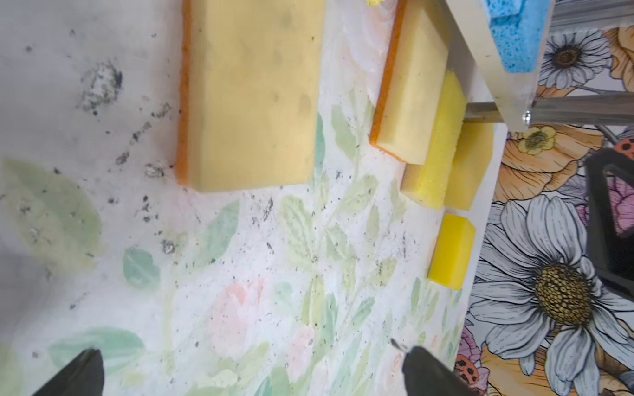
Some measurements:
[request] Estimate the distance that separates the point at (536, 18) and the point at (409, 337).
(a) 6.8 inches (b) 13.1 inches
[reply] b
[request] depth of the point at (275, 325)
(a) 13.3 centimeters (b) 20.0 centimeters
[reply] b
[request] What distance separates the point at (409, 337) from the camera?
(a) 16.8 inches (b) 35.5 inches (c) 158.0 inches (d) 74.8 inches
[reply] a
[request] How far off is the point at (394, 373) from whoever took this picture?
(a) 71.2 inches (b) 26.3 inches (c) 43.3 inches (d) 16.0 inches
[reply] d
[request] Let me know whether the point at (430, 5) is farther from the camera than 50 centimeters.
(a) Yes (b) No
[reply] b
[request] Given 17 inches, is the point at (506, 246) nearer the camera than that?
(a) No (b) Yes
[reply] a
